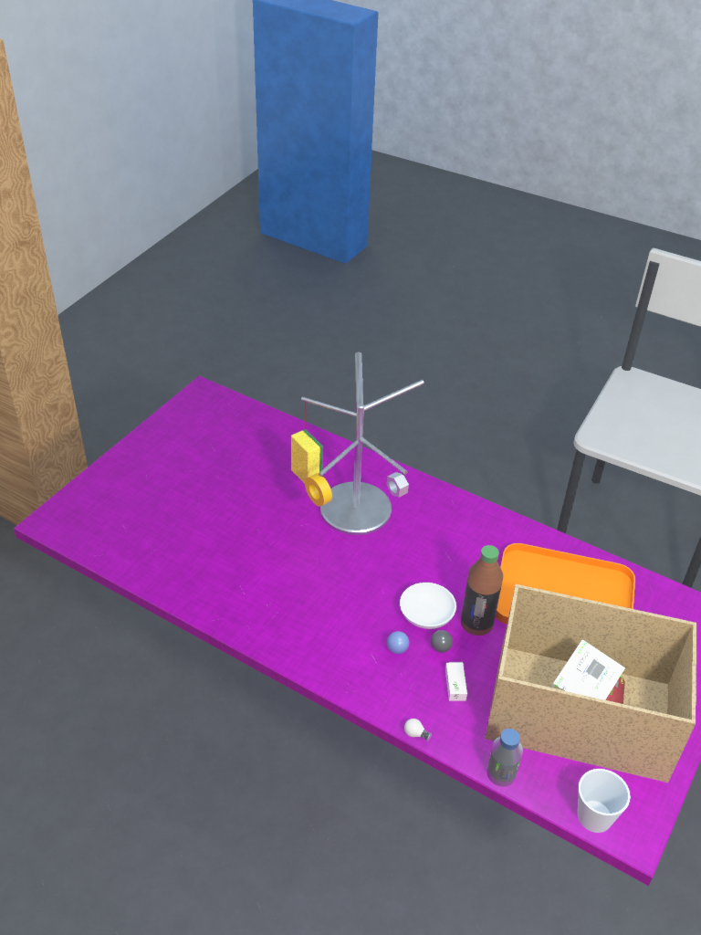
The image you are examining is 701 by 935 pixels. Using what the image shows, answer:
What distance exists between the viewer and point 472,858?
2.356 metres

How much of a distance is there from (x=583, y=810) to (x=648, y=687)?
314 millimetres

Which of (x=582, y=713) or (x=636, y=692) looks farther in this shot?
(x=636, y=692)

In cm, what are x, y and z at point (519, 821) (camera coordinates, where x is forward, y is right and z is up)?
(242.9, 40.5, -84.6)

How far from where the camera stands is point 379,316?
396.1 centimetres

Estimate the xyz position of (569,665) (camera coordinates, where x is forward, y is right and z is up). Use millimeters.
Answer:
(1673, 360, -326)

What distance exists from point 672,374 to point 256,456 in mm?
2109

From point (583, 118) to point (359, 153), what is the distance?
1108 millimetres

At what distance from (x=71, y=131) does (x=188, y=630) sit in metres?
2.402

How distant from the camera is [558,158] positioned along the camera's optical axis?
4567 mm

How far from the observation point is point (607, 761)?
1.648 meters

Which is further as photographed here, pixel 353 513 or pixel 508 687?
pixel 353 513

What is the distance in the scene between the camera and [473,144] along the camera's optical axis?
473.0 cm

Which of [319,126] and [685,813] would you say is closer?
[685,813]

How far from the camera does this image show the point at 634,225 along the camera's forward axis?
4548mm

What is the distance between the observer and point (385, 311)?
3.985 meters

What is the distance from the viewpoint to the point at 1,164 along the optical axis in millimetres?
2326
